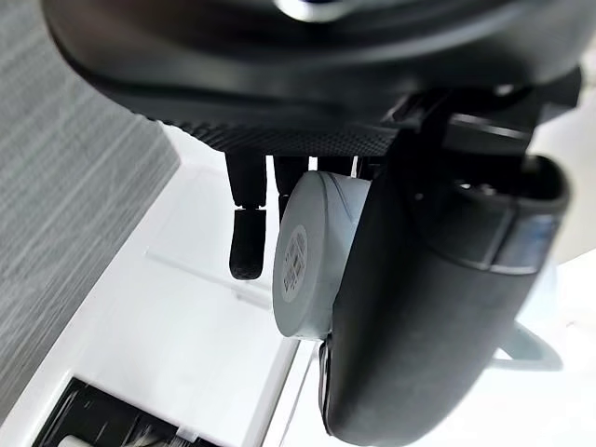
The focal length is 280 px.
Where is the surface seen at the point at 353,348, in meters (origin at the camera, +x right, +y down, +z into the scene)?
(0.009, 0.025, 0.062)

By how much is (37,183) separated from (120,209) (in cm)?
27.6

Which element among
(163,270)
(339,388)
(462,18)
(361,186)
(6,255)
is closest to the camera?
(462,18)

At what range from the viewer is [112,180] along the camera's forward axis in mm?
915

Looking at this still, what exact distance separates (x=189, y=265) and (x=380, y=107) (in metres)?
1.020

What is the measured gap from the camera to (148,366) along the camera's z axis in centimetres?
84.7

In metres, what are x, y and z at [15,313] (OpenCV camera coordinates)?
(-0.819, 0.211, 0.753)

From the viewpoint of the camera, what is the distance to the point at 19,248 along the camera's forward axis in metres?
0.716

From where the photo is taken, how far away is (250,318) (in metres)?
0.891

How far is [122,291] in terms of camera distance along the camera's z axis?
0.937m

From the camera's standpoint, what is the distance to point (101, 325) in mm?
896

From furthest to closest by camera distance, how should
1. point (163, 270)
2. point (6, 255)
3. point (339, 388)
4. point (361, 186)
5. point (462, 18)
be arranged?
1. point (163, 270)
2. point (6, 255)
3. point (361, 186)
4. point (339, 388)
5. point (462, 18)

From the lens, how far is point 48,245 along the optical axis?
2.580ft

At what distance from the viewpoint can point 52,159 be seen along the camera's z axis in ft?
2.380

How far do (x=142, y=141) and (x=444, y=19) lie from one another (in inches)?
45.72

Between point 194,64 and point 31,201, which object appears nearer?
point 194,64

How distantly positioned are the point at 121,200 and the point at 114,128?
23.9 cm

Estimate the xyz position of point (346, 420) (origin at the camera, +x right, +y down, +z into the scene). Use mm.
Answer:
(9, 45, 69)

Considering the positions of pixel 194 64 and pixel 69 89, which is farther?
pixel 69 89

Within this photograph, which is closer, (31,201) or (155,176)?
(31,201)

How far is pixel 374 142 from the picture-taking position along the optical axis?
3.25 inches

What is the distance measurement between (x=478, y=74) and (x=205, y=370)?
965 millimetres

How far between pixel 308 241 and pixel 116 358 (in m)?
1.043
